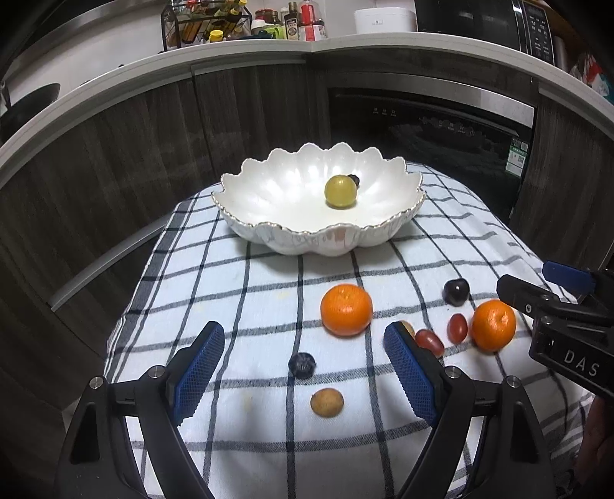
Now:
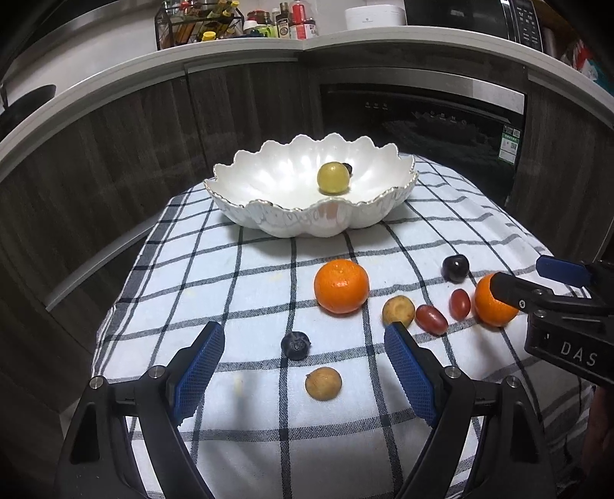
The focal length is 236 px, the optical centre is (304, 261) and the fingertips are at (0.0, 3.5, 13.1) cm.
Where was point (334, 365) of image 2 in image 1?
[337, 386]
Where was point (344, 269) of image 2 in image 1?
[349, 295]
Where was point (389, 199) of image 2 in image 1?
[396, 222]
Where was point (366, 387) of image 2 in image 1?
[365, 405]
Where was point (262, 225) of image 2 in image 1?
[270, 243]
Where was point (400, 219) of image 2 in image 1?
[405, 236]
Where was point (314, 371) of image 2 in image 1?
[318, 391]
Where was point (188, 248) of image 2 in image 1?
[196, 260]
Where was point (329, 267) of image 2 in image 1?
[335, 292]
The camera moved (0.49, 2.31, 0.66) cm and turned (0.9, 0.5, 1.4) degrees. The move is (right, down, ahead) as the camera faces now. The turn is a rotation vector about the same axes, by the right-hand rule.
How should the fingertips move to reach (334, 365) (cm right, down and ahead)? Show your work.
Same point in image 1: (337, 386)
Lens distortion: too large to triangulate
Depth by eye ≈ 15.4 cm
Right of the camera ≈ 2.1 cm
Down from the camera ≈ 7.3 cm
From the fingertips = (right, down, depth) − fingertips = (2.1, 7.3, 15.4) − (0.0, 3.5, 13.1) = (2.1, 3.8, 2.3) cm
Between the fingers? no
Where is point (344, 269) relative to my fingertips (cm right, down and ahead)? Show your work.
Same point in image 1: (349, 295)
Lens distortion: small
Without the rotation = (349, 295) rotated by (-0.9, -0.5, -1.4) degrees = (348, 298)
Shift in y = 298 − 269 = 29 px
Pixels from centre = 298 − 261 = 37 px
Depth = (focal length × move down − pixels from centre × move ahead) / shift = (236 × 2.31 − 37 × 0.66) / 29 = (545.16 − 24.42) / 29 = 520.74 / 29 = 18.0 cm
Right of the camera = (x − centre x) × depth / focal length = (344 − 304) × 18.0 / 236 = 3.1 cm
Down from the camera = (y − centre y) × depth / focal length = (269 − 261) × 18.0 / 236 = 0.6 cm
From the fingertips = (right, down, depth) − fingertips = (3.1, 0.6, 18.0) − (0.0, 3.5, 13.1) = (3.1, -2.9, 4.9) cm
Between the fingers? no
